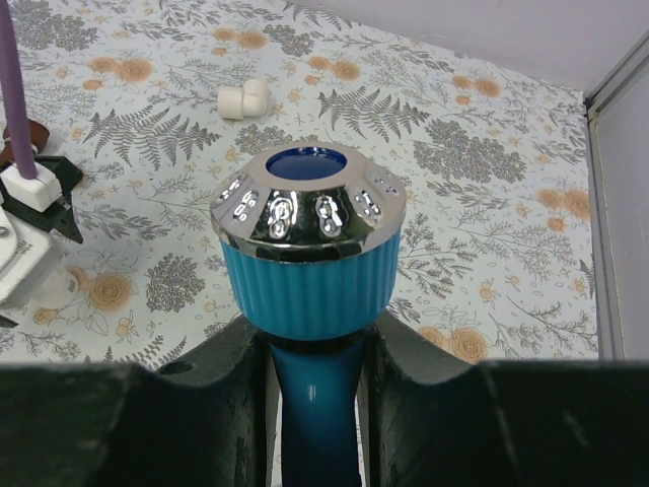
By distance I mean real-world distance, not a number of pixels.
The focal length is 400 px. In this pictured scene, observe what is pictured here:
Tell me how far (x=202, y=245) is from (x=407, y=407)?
0.388 meters

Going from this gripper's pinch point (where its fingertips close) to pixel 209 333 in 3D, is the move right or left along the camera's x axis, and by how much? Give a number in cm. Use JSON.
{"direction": "left", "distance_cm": 10.5}

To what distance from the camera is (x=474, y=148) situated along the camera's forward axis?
53.2 centimetres

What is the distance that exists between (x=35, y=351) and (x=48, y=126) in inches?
10.64

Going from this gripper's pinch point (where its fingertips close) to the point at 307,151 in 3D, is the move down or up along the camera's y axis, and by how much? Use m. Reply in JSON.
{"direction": "up", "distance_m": 0.038}

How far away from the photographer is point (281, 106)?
525 mm

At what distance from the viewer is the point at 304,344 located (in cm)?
8.8

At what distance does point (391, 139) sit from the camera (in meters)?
0.520

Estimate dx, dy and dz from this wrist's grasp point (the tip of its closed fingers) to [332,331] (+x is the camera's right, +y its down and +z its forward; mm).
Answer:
(4, 1, -64)

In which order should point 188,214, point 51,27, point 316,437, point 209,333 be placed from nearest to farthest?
point 316,437
point 209,333
point 188,214
point 51,27

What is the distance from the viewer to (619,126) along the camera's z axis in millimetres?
571

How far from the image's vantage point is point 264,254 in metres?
0.071

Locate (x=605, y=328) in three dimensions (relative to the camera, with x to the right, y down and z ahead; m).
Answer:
(0.310, 0.091, 0.431)

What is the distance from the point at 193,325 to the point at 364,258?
0.338 metres

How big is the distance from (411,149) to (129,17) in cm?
45.1

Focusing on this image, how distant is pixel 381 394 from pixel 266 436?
3.6cm

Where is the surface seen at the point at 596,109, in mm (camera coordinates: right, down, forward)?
(434, -215, 623)

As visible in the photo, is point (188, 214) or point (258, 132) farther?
point (258, 132)

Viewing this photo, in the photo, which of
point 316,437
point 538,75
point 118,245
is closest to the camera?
point 316,437

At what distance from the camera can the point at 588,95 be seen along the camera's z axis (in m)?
0.633

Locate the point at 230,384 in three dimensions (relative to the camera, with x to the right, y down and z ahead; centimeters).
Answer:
(-1.5, 2.2, 6.4)

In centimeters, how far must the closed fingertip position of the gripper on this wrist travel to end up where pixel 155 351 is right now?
27.2

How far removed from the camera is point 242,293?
0.084 metres

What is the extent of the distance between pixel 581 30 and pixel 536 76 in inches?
3.07

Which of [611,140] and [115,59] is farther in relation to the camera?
[611,140]

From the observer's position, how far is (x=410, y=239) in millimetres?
452
